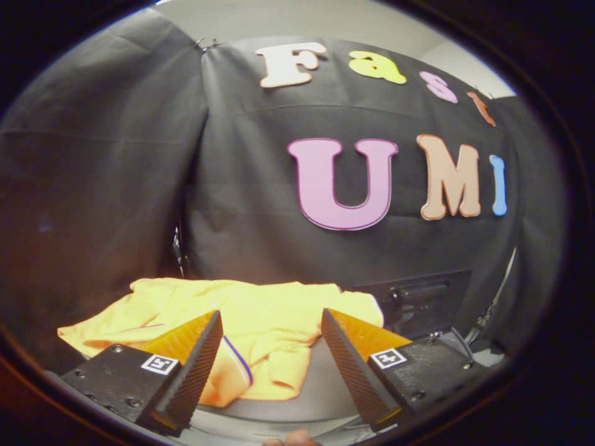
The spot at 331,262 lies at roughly 57.3 centimetres from the camera.
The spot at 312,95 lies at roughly 50.9 centimetres from the camera.
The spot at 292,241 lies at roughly 57.6 centimetres from the camera.
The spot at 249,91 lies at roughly 52.2 centimetres from the camera.
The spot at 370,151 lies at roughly 52.0 centimetres from the camera.
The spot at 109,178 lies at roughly 28.2 centimetres from the camera.
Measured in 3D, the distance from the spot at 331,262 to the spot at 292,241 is 13.5 centimetres.
